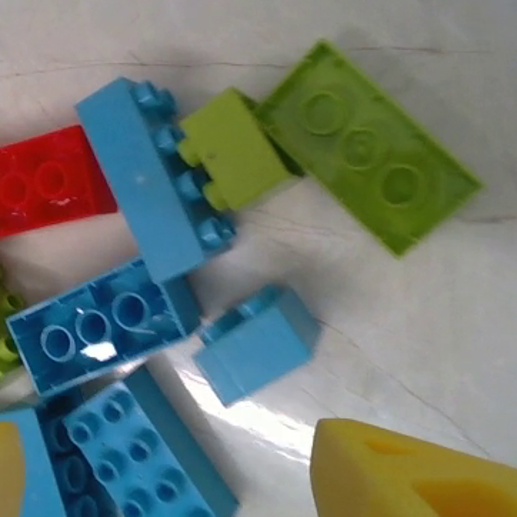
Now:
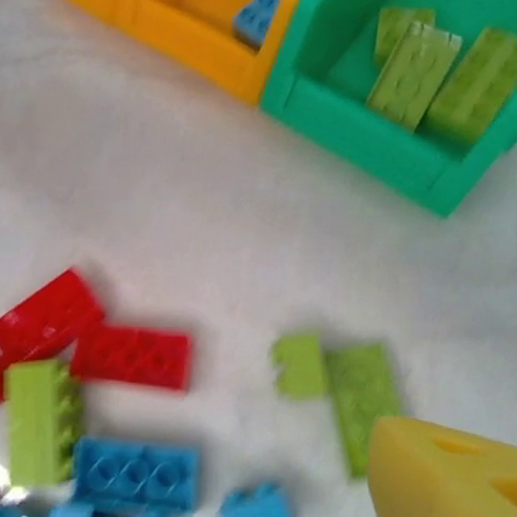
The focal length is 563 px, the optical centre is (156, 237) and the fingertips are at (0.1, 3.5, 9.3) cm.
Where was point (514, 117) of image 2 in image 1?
out of view
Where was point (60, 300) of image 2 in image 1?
out of view
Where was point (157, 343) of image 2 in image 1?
[43, 155]
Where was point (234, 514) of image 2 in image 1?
[228, 344]
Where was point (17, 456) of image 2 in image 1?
out of view
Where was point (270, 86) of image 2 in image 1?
out of view
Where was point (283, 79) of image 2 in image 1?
out of view
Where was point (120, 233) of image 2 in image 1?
out of view
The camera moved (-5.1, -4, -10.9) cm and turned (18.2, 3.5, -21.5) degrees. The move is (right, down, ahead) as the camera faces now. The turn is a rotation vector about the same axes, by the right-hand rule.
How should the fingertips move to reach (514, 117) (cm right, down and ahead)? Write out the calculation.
Same point in image 1: out of view, so can't triangulate
Depth by eye: about 24.7 cm
Right of the camera: about 15.9 cm
Down from the camera: about -5.3 cm
From the fingertips = (right, down, depth) - fingertips = (15.9, -5.3, 24.7) - (0.1, 3.5, 9.3) = (15.8, -8.8, 15.4) cm
Would closing now pinch that exact spot? no
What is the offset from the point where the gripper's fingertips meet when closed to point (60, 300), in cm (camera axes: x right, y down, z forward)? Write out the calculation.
Same point in image 1: out of view, so can't triangulate
Depth by eye: about 32.9 cm
Right of the camera = (x - centre x) * depth / focal length = (60 - 156) * 32.9 / 563 = -5.6 cm
Down from the camera = (y - centre y) * depth / focal length = (300 - 237) * 32.9 / 563 = 3.7 cm
From the fingertips = (right, down, depth) - fingertips = (-5.6, 3.7, 32.9) - (0.1, 3.5, 9.3) = (-5.7, 0.2, 23.6) cm
Would closing now pinch that exact spot? no
